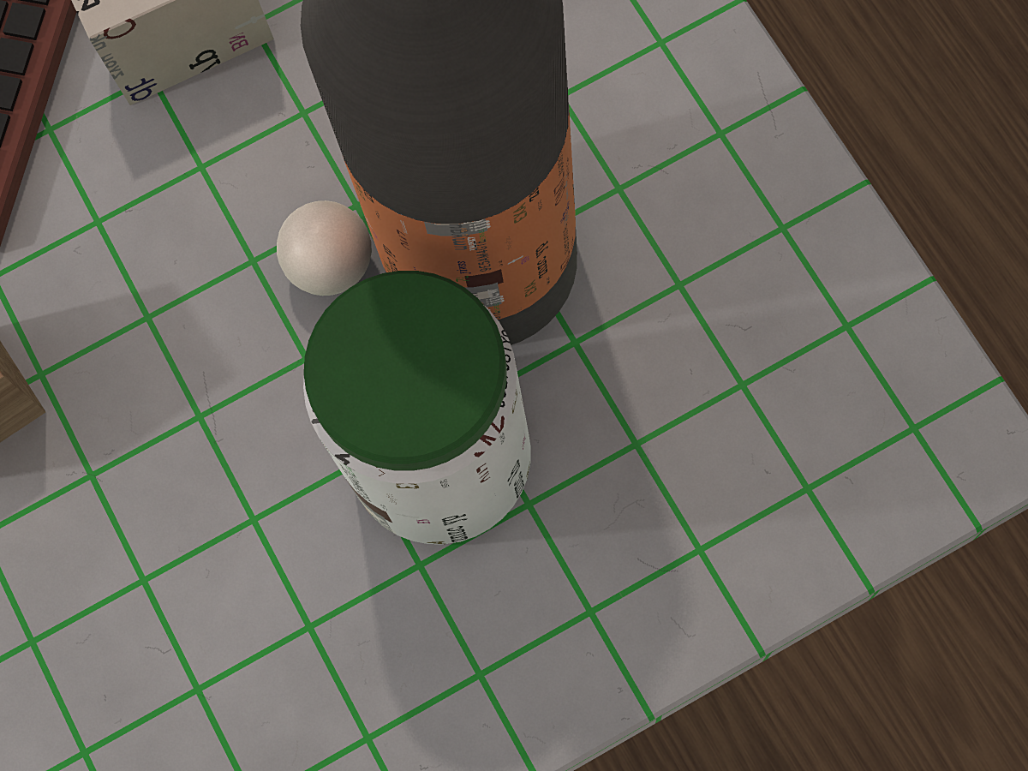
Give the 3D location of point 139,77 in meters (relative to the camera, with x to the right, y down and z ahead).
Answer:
(-0.176, -0.145, 0.811)

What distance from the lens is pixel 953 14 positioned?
71.95 inches

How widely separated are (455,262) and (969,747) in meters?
1.111

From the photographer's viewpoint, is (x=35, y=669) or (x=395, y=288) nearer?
(x=395, y=288)

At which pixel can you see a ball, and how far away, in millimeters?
(324, 248), 760 millimeters

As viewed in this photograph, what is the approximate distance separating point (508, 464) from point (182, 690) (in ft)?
0.598

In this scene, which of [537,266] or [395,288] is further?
[537,266]

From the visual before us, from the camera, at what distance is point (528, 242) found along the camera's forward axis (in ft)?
2.229

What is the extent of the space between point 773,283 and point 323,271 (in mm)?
204

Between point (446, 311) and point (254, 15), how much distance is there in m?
0.243

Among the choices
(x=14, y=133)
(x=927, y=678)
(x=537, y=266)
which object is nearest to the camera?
(x=537, y=266)

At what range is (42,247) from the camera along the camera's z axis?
2.664 ft

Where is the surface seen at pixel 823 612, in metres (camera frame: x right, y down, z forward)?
(0.133, 0.098, 0.744)

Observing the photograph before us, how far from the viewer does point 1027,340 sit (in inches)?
67.84

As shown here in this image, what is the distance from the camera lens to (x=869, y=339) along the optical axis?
0.777m

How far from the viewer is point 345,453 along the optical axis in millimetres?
644

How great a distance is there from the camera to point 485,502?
2.329 ft

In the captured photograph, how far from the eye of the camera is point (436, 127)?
0.560m
